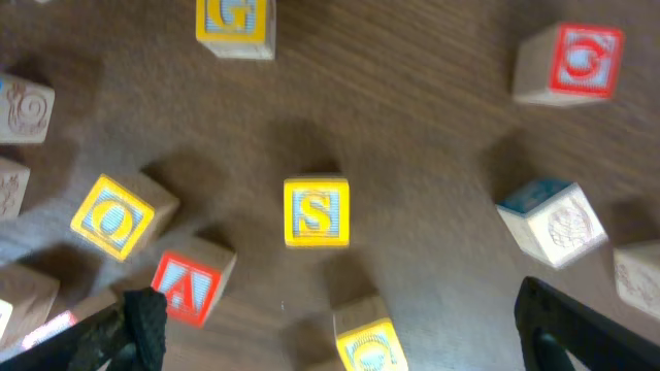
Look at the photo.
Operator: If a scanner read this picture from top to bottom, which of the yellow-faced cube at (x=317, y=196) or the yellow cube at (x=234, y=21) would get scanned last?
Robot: the yellow-faced cube
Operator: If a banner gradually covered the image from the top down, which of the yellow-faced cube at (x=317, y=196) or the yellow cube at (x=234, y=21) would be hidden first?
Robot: the yellow cube
